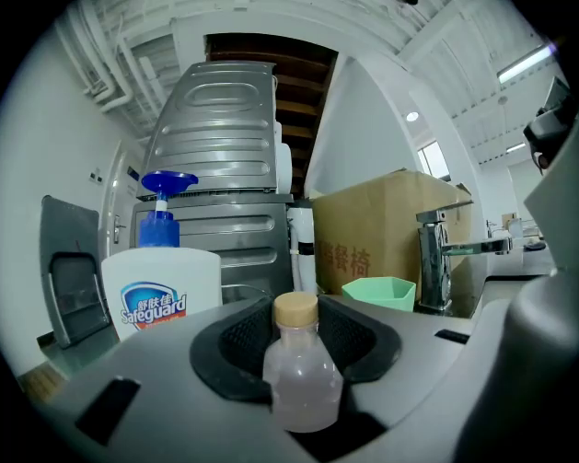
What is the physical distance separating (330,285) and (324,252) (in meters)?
0.141

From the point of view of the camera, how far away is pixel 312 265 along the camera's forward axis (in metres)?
1.042

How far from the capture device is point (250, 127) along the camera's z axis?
0.421 meters

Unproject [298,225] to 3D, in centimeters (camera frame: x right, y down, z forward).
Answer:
(7.3, -5.1, 109.1)

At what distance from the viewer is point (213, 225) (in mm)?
368

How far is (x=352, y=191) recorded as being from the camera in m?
0.388

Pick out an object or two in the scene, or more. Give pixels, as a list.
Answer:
- small clear bottle [299, 375]

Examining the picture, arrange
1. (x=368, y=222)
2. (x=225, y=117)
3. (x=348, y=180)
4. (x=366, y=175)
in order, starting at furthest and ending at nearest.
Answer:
(x=348, y=180)
(x=366, y=175)
(x=225, y=117)
(x=368, y=222)

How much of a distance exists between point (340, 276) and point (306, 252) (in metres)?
0.629

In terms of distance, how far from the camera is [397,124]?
0.639 metres

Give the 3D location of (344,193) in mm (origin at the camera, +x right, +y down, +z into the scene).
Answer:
(176, -121, 418)

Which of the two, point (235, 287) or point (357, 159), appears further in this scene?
point (357, 159)

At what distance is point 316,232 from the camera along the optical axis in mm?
652

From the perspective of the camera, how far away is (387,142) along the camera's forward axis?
0.747 m

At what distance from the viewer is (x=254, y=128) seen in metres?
0.424

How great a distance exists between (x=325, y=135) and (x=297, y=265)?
179.4cm

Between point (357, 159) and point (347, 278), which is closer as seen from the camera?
point (347, 278)

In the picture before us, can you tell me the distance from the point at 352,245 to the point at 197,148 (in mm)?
585
